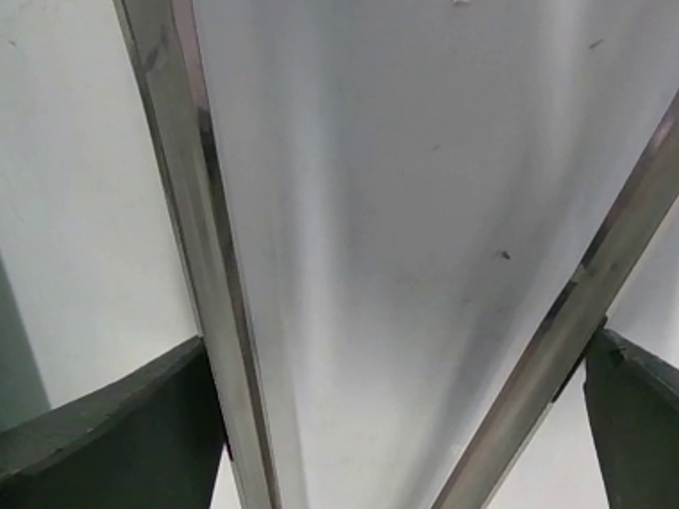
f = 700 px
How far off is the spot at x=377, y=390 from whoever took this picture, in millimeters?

That's 159 mm.

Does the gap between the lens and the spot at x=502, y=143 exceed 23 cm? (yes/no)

no

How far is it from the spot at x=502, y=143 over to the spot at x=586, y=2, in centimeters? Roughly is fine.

3 cm

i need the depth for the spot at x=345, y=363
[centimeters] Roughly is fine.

Maybe 16 cm.

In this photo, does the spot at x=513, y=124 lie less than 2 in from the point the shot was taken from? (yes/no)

no

